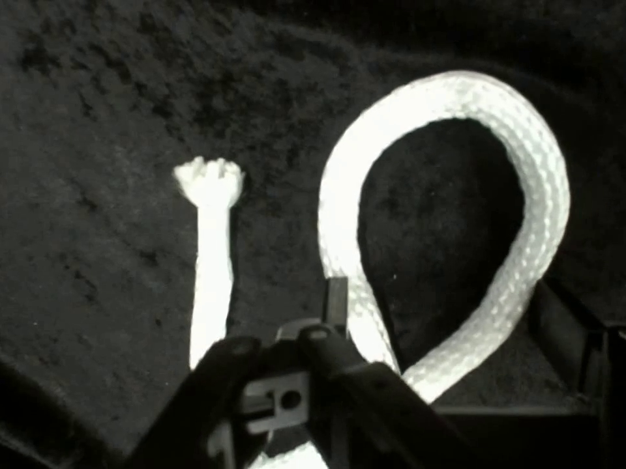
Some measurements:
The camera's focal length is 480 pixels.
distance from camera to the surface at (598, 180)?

The depth is 149 millimetres.

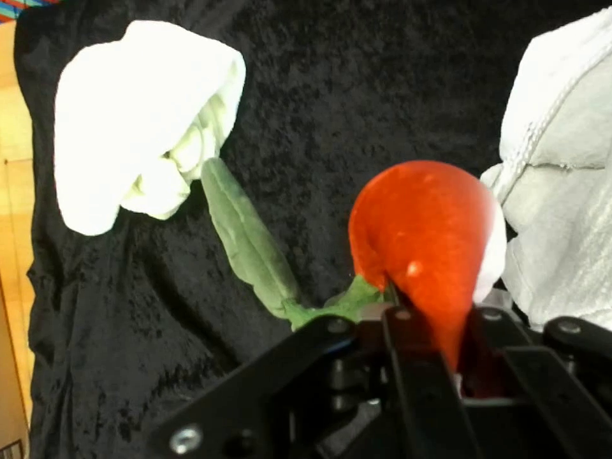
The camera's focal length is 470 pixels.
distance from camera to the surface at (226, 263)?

The depth is 422 millimetres.

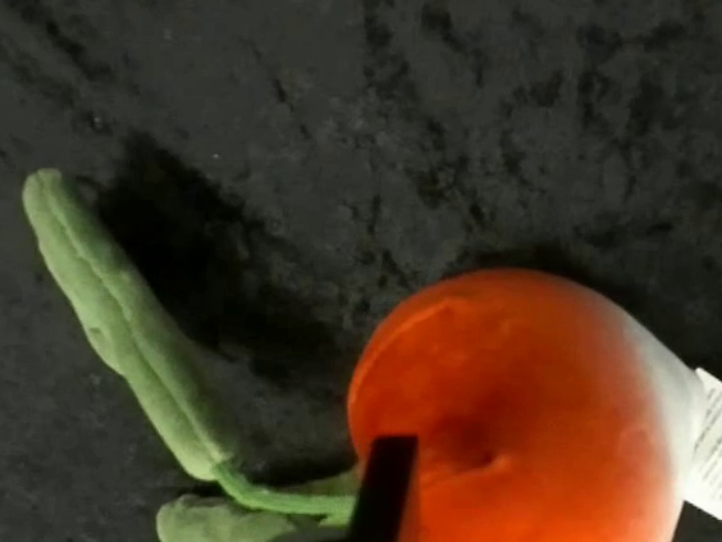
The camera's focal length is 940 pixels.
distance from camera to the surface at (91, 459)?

The depth is 317 millimetres.

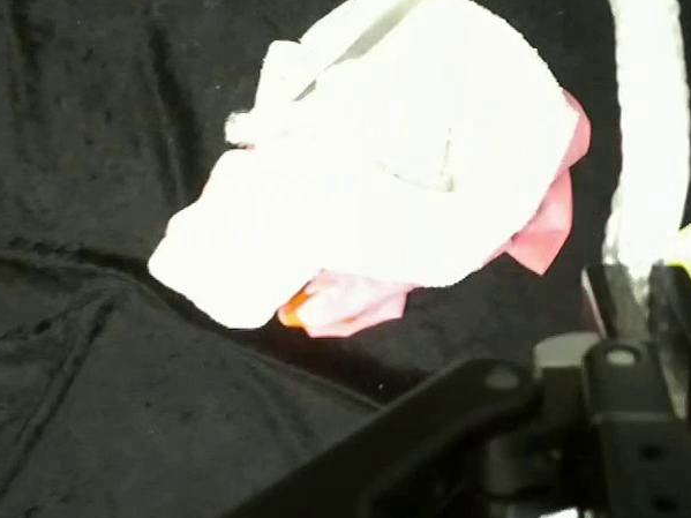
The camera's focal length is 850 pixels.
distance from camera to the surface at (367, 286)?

The depth is 459 millimetres.

